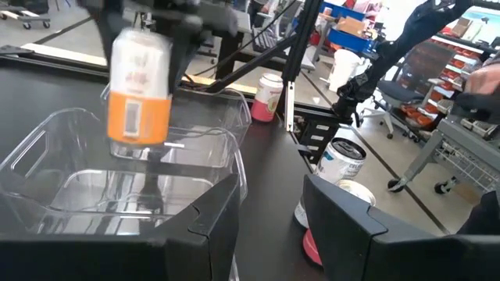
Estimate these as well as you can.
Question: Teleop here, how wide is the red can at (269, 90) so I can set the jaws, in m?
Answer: approximately 0.068 meters

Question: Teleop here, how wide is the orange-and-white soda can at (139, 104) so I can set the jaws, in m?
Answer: approximately 0.060 meters

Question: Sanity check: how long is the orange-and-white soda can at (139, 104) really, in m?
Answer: approximately 0.121 meters

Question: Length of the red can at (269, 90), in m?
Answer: approximately 0.137 meters

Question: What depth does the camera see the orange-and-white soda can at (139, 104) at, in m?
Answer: approximately 0.276 meters

